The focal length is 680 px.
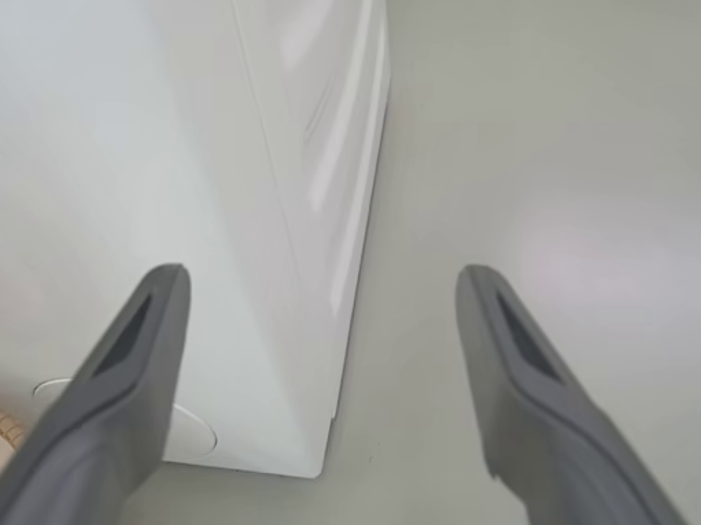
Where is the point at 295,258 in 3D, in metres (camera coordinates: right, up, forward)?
(-0.029, 0.002, 0.348)

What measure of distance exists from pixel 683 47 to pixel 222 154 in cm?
68.3

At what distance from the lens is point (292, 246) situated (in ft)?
1.119

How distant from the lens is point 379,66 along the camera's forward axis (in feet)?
2.086

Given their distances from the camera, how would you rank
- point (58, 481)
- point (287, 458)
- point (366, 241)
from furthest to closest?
point (366, 241)
point (287, 458)
point (58, 481)

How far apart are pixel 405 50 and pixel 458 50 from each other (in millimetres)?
63

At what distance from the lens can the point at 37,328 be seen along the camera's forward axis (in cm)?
33.1

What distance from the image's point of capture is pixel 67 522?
0.215 feet

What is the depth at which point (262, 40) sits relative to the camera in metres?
0.277

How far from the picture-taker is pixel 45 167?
0.236 meters

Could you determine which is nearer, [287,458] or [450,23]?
[287,458]

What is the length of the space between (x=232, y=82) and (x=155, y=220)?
5.9 centimetres

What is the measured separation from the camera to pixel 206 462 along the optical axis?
0.447 meters

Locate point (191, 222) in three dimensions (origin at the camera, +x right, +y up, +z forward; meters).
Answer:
(-0.061, 0.015, 0.249)

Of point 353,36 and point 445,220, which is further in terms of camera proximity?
point 445,220

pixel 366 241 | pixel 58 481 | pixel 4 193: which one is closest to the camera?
pixel 58 481

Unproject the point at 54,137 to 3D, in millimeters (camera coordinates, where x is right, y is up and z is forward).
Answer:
(-102, 43, 223)

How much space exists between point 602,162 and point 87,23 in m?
0.556

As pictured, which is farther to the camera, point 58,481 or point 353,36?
point 353,36

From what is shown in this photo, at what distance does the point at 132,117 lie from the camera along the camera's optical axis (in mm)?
212

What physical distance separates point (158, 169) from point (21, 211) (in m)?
0.071

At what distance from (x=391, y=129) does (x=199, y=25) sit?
506 mm

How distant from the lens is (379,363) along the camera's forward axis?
527 mm
